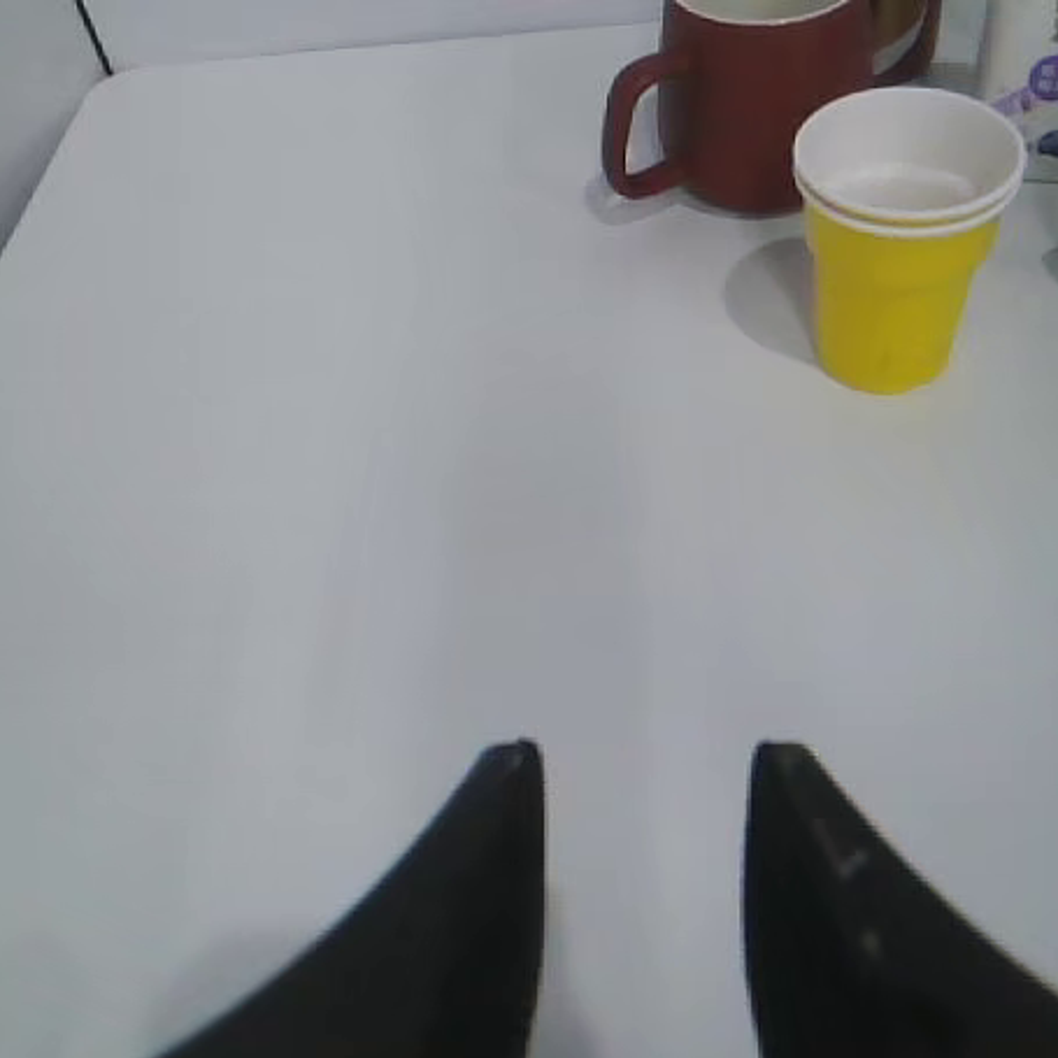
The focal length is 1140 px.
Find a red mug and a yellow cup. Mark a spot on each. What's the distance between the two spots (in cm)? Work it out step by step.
Red mug: at (745, 68), depth ~ 43.7 cm
Yellow cup: at (905, 173), depth ~ 39.3 cm
Offset in the image plane ~ 7.3 cm
Depth offset = 43.7 - 39.3 = 4.4 cm
Distance = sqrt(offset in the image plane**2 + depth offset**2) = sqrt(7.3**2 + 4.4**2) = 8.5 cm
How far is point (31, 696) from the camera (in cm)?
34.5
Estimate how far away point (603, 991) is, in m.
0.274
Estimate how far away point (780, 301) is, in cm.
44.6
